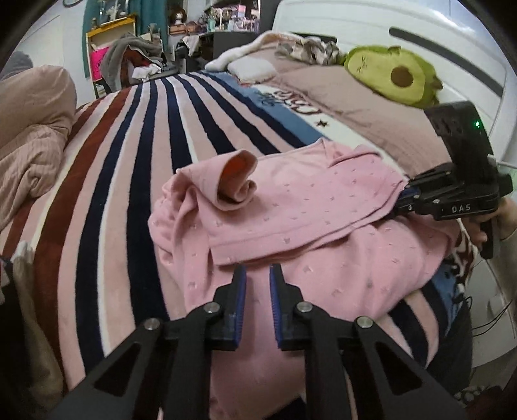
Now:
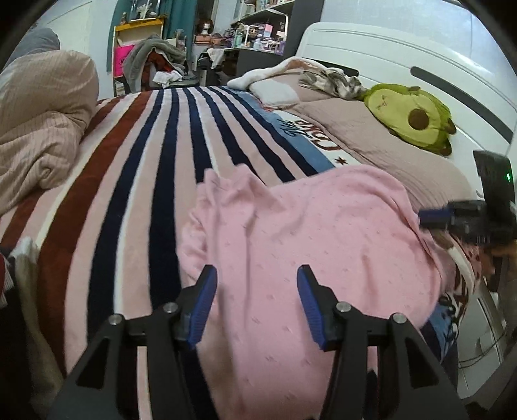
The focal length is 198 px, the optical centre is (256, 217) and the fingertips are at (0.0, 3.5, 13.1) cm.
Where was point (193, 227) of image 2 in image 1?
[165, 199]
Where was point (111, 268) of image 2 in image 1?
[94, 252]
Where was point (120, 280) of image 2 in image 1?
[102, 261]
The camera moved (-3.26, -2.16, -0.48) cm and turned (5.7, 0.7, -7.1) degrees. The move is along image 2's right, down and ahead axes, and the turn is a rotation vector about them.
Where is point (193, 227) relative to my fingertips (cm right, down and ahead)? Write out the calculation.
In image 1: (165, 199)
Lens distortion: too large to triangulate
Depth ≈ 19.3 cm
Right of the camera ≈ -6.5 cm
Down from the camera ≈ 0.9 cm
From the fingertips = (right, down, depth) - fingertips = (-6.5, 0.9, 19.3) - (0.0, 3.5, 13.1) = (-6.5, -2.6, 6.2) cm
If I closed now, would that point be between the fingertips? no
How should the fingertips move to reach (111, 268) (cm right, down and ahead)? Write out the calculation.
In image 1: (94, 252)
Lens distortion: too large to triangulate
Depth ≈ 15.9 cm
Right of the camera ≈ -15.1 cm
Down from the camera ≈ 5.3 cm
From the fingertips = (right, down, depth) - fingertips = (-15.1, 5.3, 15.9) - (0.0, 3.5, 13.1) = (-15.1, 1.8, 2.8) cm
If I closed now, would that point be between the fingertips? no
